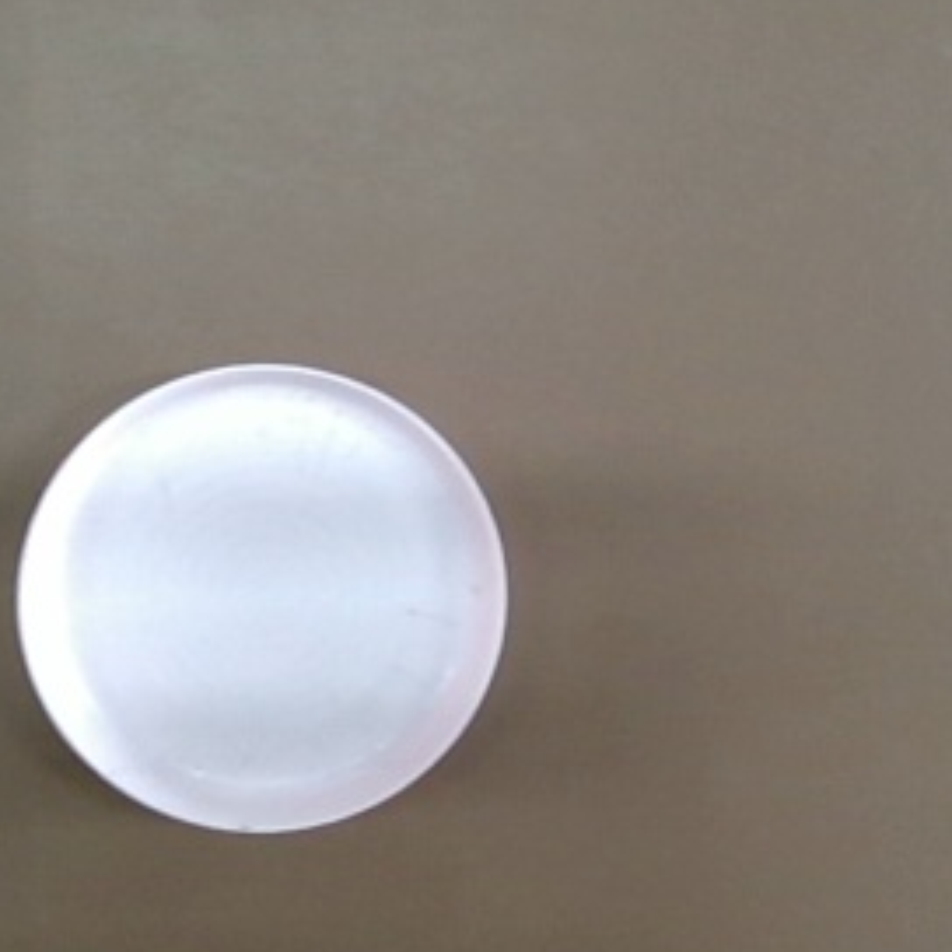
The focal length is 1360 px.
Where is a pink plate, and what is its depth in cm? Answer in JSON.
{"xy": [260, 600], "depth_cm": 53.6}
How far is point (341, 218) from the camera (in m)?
0.507
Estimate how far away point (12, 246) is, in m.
0.492
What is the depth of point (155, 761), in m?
0.541
